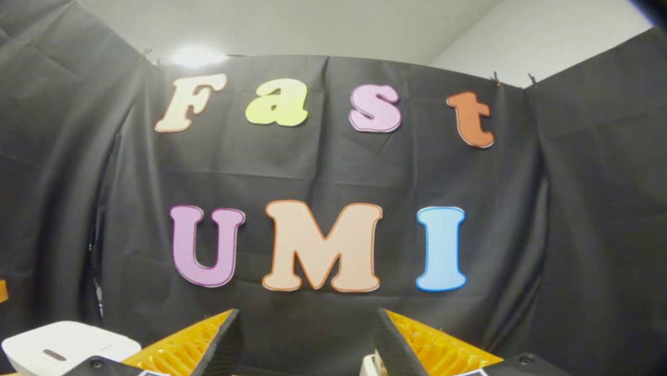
- camera-to-surface at (335, 271) distance (cm): 86
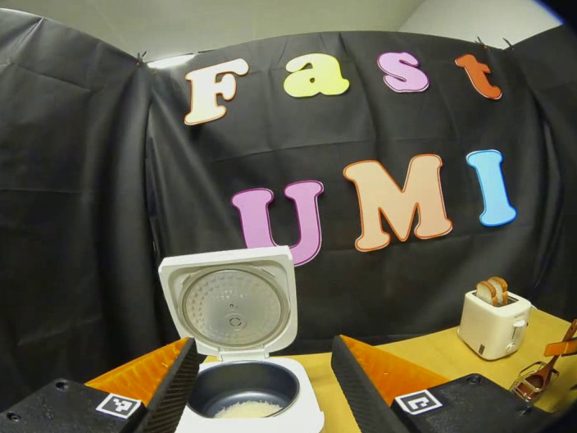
- camera-to-surface at (106, 182) distance (cm): 63
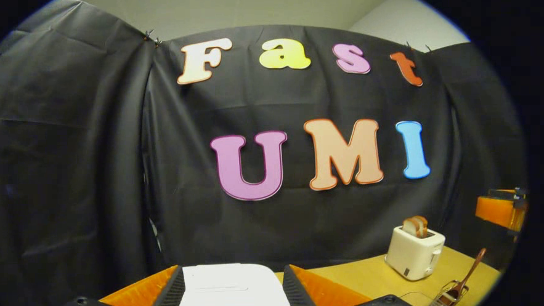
- camera-to-surface at (194, 144) distance (cm): 73
